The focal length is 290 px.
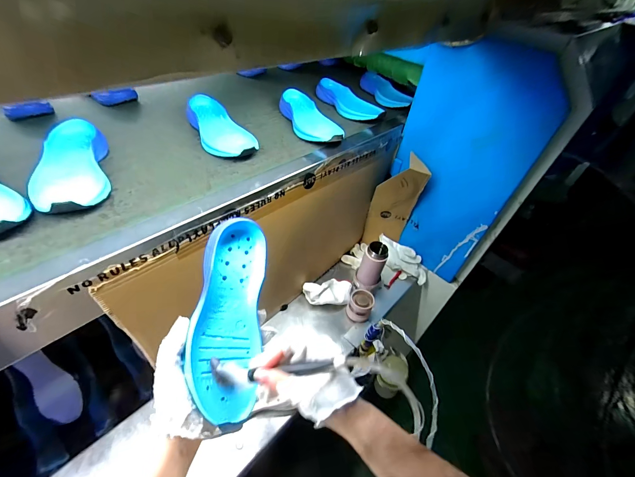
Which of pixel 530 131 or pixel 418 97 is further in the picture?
pixel 418 97

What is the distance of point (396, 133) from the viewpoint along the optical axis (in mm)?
770

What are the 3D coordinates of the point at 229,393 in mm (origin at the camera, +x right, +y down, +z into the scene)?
(-103, 182, 341)

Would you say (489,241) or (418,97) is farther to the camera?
(489,241)

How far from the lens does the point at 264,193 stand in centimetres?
52.7

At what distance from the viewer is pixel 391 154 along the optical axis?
2.704 feet

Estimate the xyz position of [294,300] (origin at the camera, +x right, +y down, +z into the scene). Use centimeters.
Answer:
(-6.7, 18.5, 85.8)

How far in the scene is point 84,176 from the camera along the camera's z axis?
17.94 inches

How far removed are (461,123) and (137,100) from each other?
80.3 cm

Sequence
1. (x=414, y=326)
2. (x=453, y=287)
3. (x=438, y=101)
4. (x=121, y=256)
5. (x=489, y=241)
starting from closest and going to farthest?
(x=121, y=256) < (x=438, y=101) < (x=489, y=241) < (x=453, y=287) < (x=414, y=326)

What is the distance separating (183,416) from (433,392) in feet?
1.38

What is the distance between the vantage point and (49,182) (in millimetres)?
428

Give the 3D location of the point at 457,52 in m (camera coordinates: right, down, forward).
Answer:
(0.310, -0.412, 0.635)

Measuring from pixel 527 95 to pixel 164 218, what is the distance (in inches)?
28.65

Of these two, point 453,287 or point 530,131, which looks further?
point 453,287

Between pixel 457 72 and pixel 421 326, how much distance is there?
2.832 ft

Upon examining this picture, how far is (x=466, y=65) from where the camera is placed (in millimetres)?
640

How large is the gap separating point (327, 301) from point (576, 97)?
69.5 centimetres

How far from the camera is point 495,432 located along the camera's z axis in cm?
96.0

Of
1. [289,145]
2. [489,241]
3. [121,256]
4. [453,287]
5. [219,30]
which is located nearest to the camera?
[219,30]

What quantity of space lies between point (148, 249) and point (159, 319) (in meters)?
0.11

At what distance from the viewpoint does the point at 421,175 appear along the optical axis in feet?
2.43

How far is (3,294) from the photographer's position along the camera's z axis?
33.5 centimetres
